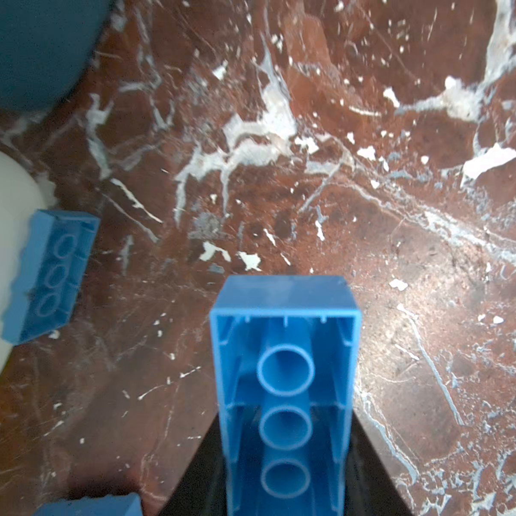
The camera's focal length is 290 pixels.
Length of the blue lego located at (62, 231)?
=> 66 mm
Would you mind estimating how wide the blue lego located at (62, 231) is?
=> 32 mm
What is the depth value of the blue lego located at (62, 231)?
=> 145 mm
